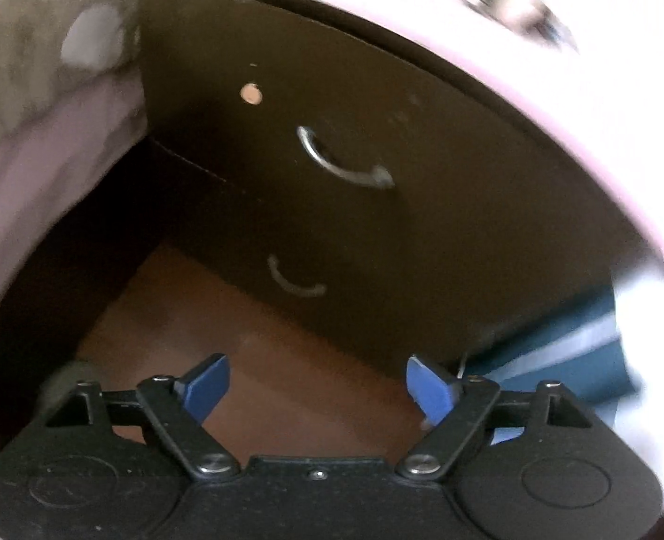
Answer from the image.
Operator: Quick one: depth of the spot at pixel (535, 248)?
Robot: About 27.4 cm.
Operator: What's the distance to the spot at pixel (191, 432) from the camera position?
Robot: About 6.4 cm.
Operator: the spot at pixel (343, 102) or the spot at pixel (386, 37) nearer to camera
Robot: The spot at pixel (386, 37).
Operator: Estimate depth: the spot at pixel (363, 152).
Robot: About 28.1 cm.
